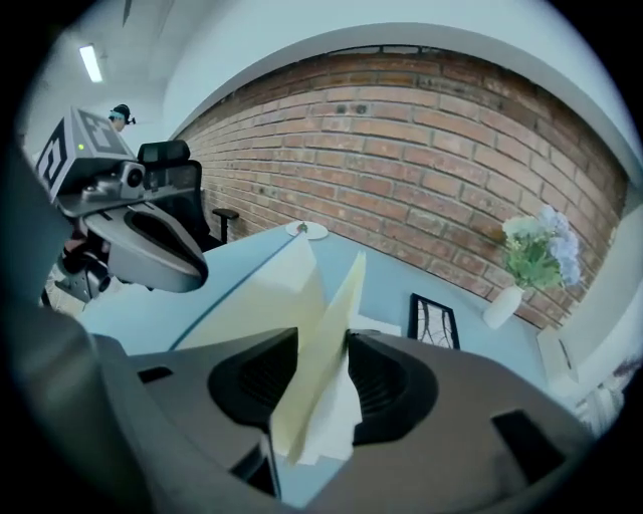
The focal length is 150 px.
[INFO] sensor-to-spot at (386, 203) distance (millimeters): 436
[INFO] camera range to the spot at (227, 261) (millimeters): 343
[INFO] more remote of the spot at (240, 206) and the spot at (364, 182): spot at (240, 206)
